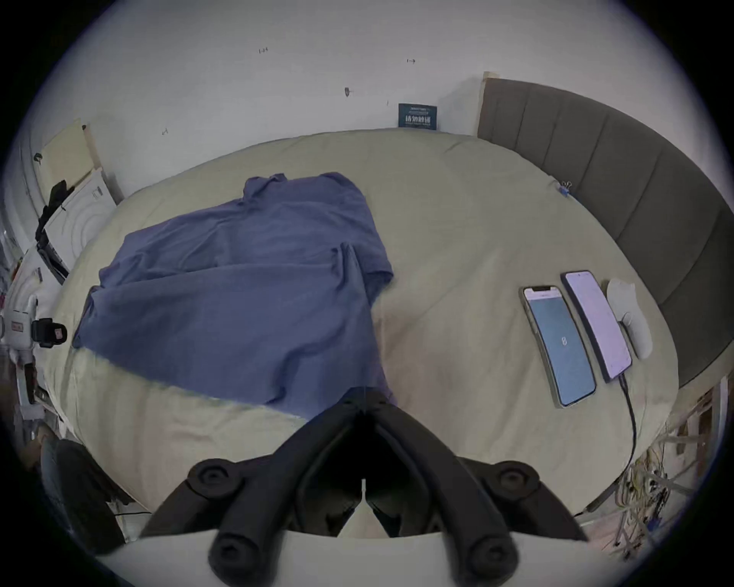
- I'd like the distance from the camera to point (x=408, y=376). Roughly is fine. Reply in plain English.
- About 7 inches from the camera.
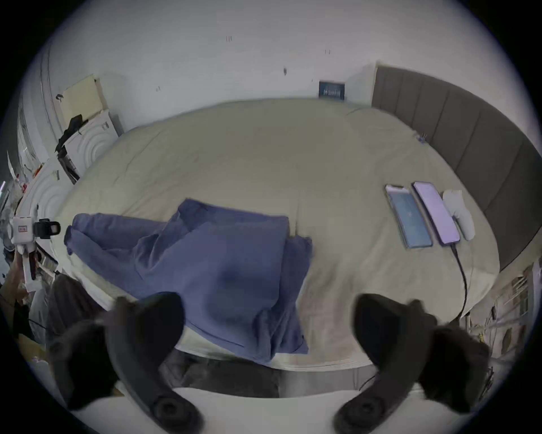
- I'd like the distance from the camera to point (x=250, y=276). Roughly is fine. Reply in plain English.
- About 8 inches from the camera.
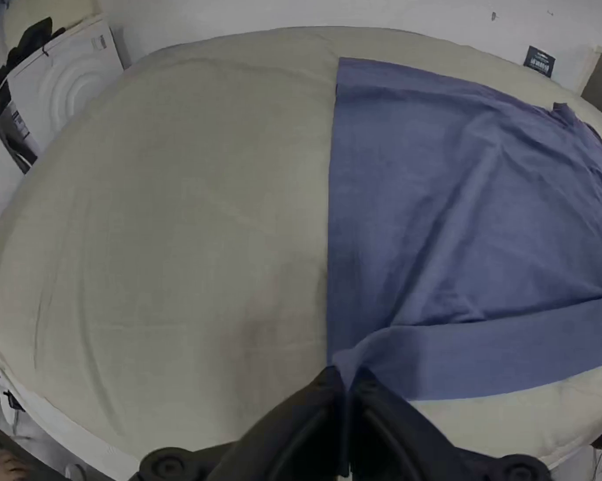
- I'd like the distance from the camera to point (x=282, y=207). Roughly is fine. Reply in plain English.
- About 7 inches from the camera.
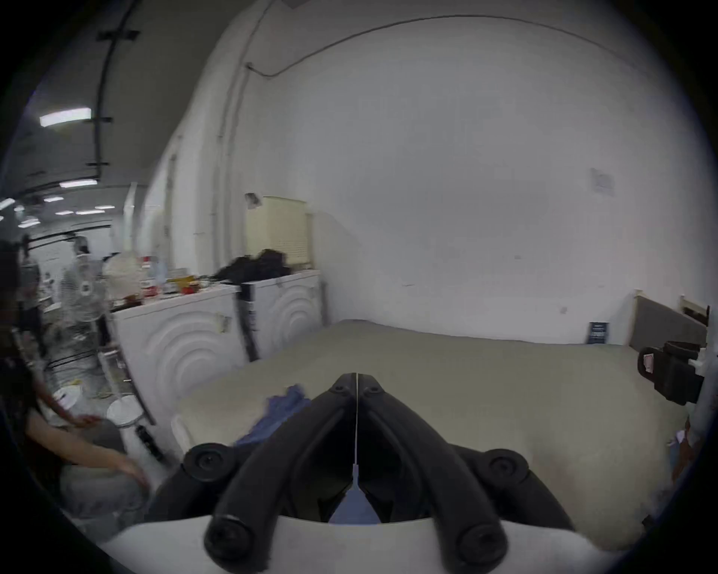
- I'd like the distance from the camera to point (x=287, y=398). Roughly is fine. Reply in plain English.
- About 23 inches from the camera.
